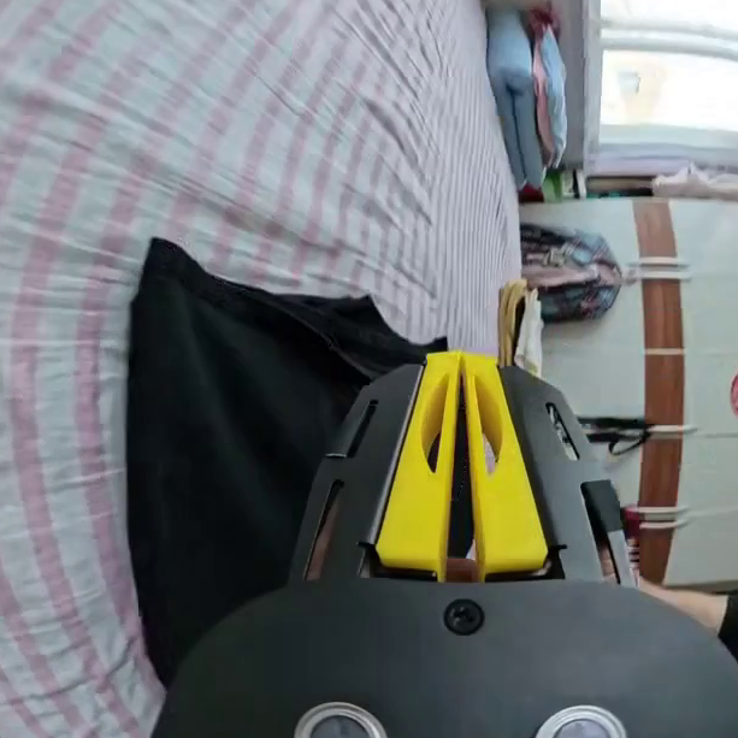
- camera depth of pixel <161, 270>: 16 centimeters
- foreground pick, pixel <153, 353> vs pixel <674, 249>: pixel <153, 353>
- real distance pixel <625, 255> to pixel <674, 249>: 33 centimeters
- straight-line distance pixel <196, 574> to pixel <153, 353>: 14 centimeters
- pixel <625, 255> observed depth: 153 centimeters
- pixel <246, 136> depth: 21 centimeters
